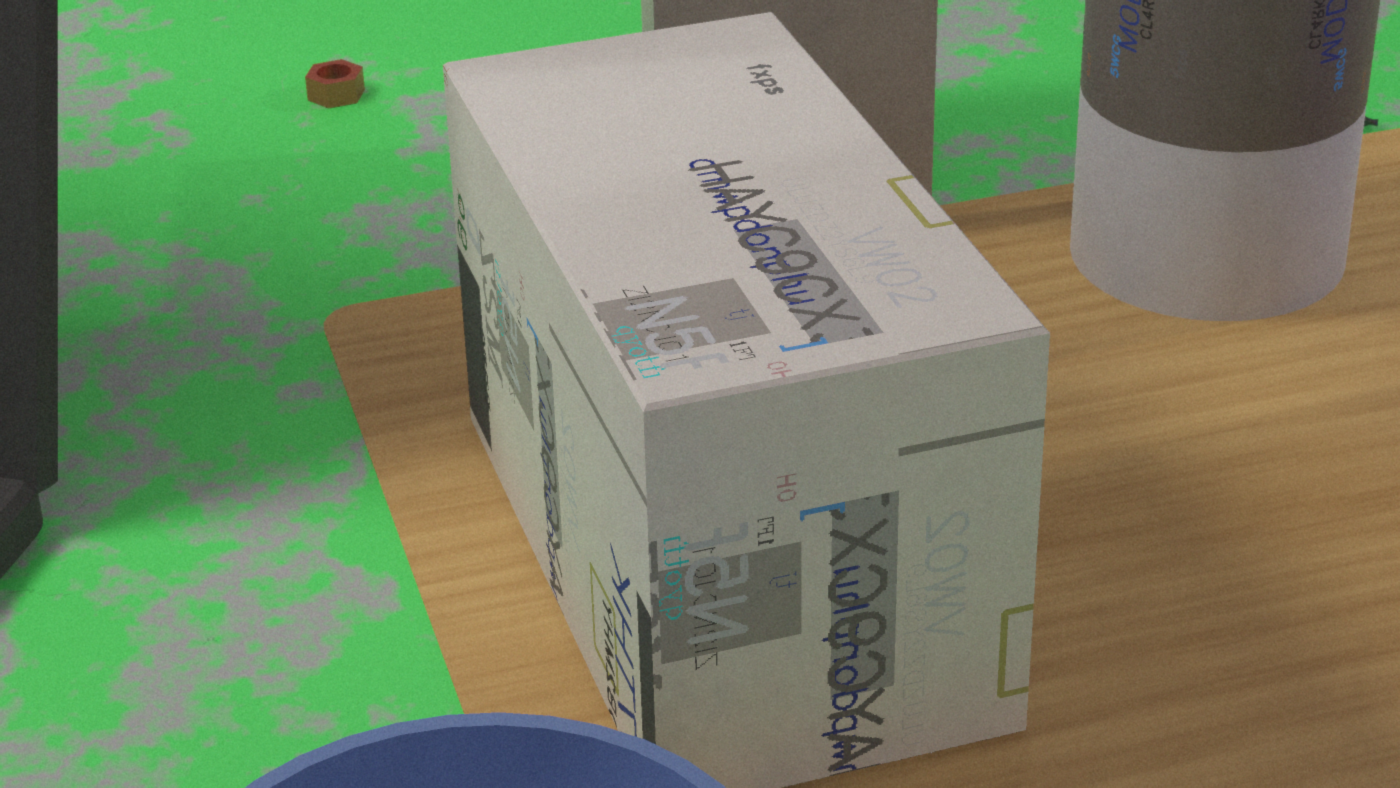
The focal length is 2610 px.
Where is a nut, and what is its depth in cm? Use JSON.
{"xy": [335, 83], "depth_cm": 64.5}
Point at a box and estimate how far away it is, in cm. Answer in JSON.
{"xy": [748, 401], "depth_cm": 38.6}
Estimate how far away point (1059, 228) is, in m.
0.588
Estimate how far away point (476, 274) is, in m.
0.489
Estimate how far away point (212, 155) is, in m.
0.628
